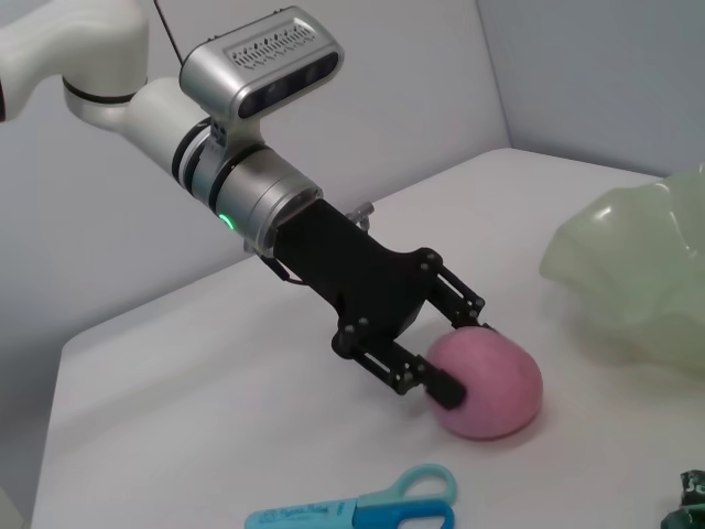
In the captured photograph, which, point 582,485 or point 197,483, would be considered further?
point 197,483

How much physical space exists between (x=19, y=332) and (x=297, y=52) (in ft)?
1.902

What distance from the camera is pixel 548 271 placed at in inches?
16.70

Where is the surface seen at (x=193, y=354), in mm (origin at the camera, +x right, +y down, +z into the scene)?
(-155, 82, 620)

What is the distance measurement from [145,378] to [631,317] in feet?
1.363

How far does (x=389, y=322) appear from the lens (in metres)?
0.371

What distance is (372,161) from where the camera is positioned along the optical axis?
0.857 metres

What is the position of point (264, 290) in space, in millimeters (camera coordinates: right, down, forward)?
(-101, 26, 705)

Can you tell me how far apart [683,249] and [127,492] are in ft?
1.370

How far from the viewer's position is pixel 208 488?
0.431 meters

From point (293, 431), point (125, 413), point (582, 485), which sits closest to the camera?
point (582, 485)

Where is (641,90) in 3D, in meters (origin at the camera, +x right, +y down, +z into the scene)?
(0.257, -0.160, 0.615)

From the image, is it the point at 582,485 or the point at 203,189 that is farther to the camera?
the point at 203,189

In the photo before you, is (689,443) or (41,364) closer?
(689,443)

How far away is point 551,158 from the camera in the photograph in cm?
77.9

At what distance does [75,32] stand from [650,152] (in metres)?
0.507

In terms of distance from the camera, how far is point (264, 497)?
1.325 feet

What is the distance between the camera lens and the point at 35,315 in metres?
0.767

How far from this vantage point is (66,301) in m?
0.776

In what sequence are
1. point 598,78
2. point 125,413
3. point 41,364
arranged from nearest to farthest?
point 125,413 → point 598,78 → point 41,364

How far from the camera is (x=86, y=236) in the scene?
0.764 m

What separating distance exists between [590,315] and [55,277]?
2.003 ft

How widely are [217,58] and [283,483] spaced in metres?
0.250
